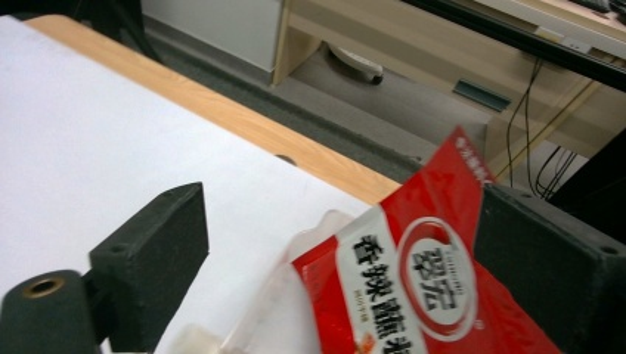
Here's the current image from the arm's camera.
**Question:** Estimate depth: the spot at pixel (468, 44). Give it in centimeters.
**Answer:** approx. 118.2 cm

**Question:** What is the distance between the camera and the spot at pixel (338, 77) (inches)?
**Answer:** approx. 72.7 in

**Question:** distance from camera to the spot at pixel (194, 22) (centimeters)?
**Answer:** approx. 158.3 cm

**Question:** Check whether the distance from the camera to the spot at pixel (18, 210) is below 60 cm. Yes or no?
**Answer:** yes

